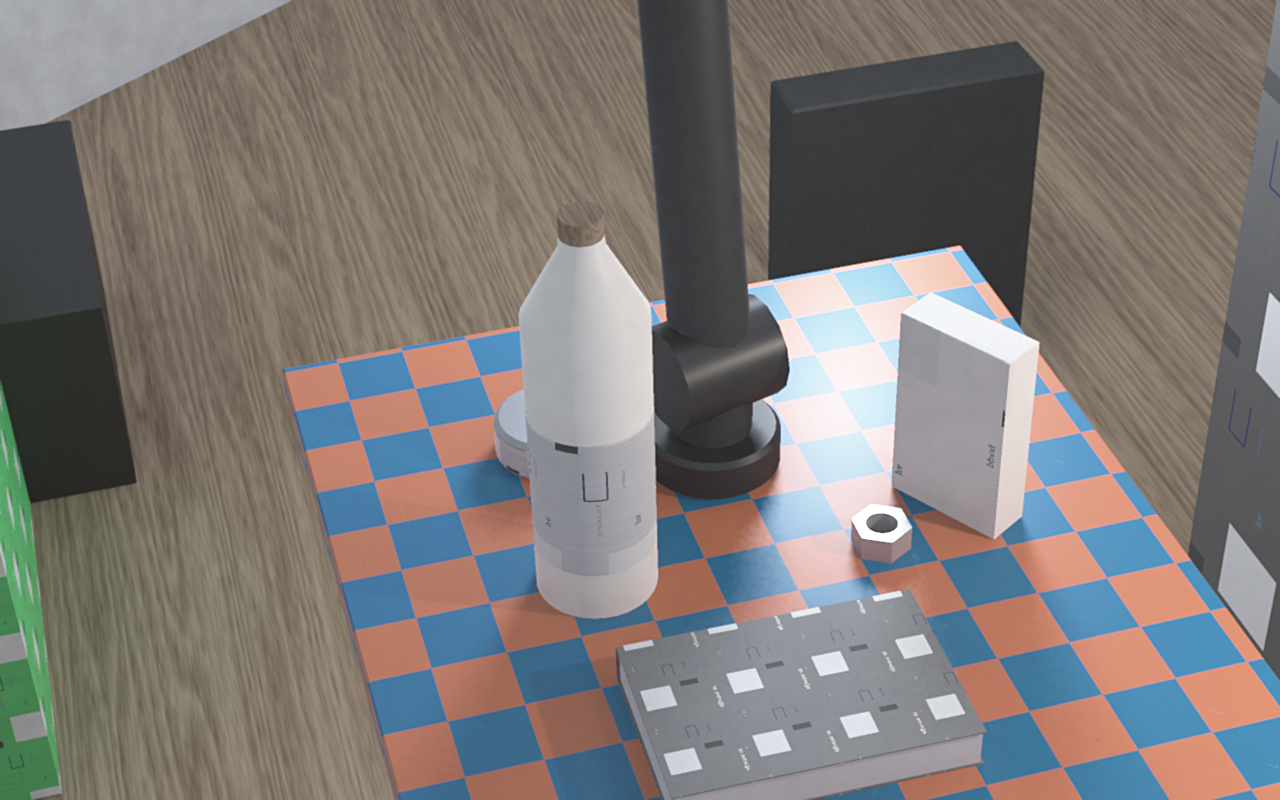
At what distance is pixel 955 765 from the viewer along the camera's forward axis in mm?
1485

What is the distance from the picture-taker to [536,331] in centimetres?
148.1

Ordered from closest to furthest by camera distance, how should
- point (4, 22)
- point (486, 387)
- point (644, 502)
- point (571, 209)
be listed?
point (571, 209) < point (644, 502) < point (486, 387) < point (4, 22)

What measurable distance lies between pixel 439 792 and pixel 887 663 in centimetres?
31.0

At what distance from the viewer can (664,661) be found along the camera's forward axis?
153.1 cm

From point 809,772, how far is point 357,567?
0.395 metres

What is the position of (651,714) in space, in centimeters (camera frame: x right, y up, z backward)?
(0.8, -20.7, -149.1)

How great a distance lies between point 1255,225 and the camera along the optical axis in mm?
2047

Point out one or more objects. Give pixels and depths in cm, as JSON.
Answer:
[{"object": "book", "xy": [800, 704], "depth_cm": 149.5}, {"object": "box", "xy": [963, 414], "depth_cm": 162.7}]

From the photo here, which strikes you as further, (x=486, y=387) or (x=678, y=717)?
(x=486, y=387)

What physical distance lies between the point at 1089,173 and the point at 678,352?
232.1 cm

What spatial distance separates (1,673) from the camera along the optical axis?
260.7cm

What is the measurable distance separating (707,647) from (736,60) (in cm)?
274.4

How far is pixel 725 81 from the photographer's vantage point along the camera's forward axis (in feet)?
5.121

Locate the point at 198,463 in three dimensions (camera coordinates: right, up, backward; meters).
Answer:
(-0.633, -0.091, -3.251)

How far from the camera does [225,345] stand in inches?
137.11

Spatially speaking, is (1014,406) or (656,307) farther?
(656,307)

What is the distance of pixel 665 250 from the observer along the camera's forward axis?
5.349 ft
